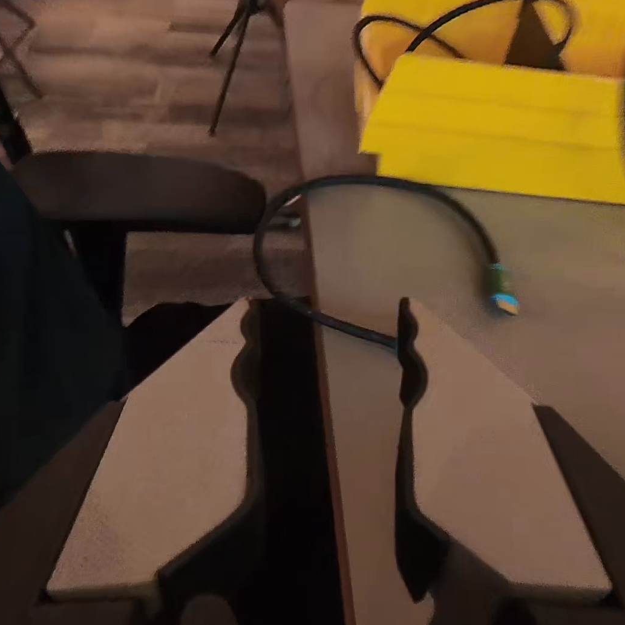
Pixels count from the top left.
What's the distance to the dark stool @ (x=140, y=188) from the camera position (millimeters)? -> roughly 465 mm
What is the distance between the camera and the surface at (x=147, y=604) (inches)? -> roughly 2.4 in
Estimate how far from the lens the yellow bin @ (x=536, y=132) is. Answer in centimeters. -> roughly 36.2 cm
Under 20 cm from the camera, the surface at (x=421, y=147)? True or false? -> false
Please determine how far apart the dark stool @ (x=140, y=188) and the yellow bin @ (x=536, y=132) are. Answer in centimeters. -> roughly 33.9 cm
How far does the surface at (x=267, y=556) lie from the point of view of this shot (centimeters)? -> roughly 32.7 cm
